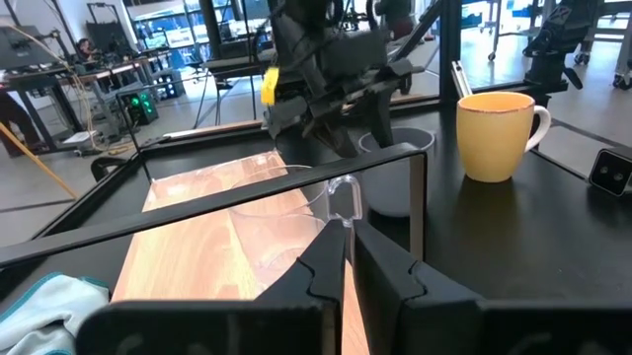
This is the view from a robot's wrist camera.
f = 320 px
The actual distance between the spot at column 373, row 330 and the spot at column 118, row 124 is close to 506.8 cm.
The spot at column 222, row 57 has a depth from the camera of 120.3 cm.
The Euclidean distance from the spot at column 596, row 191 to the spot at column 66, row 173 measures 418.2 cm.
